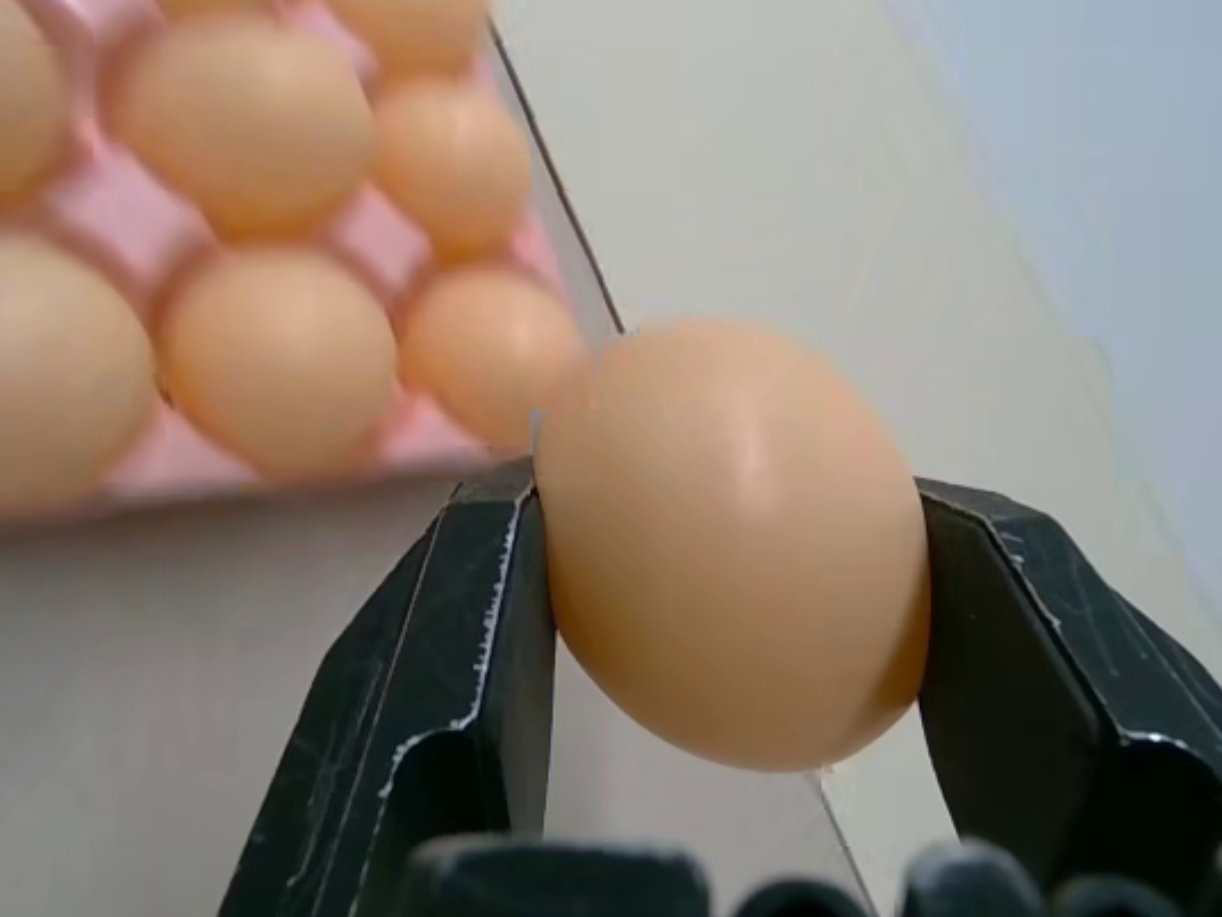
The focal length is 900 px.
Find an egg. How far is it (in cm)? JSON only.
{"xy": [733, 540], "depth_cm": 7.9}
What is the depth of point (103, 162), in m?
0.16
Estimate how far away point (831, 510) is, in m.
0.08
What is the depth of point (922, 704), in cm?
8.8
